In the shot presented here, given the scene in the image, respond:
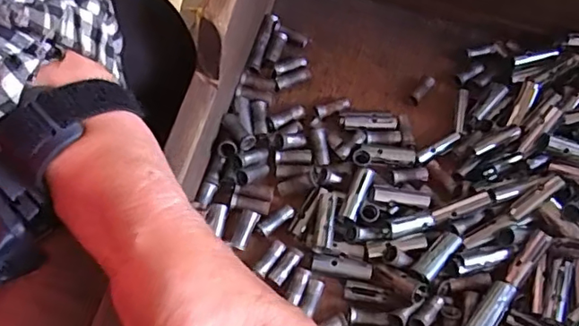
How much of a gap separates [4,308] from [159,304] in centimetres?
16.7

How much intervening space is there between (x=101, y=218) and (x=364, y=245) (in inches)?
6.32

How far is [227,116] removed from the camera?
369 mm

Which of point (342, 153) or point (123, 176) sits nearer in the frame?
point (123, 176)

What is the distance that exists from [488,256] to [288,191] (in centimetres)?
13.1

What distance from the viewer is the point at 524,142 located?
357mm

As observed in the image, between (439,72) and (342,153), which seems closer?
(342,153)

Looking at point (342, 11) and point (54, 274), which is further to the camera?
point (342, 11)

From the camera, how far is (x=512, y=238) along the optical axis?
0.321m

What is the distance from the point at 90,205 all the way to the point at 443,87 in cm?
26.9

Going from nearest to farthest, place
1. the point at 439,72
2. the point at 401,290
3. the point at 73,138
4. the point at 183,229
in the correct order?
the point at 183,229
the point at 73,138
the point at 401,290
the point at 439,72

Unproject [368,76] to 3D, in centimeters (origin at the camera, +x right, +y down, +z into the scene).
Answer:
(5.9, -6.4, 40.8)

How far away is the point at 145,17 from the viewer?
1.266 feet

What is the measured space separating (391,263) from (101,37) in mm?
201

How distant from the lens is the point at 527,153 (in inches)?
13.93

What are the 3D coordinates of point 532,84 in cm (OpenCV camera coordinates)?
(17.2, -5.5, 38.2)

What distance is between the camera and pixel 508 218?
0.335 meters

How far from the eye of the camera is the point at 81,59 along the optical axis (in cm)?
27.9

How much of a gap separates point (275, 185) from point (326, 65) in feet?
0.343

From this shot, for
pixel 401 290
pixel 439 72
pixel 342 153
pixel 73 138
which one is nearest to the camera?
pixel 73 138

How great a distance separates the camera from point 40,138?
0.259 meters

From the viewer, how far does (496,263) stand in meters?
0.325

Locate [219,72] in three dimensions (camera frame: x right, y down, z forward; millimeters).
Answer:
(-41, -54, 334)
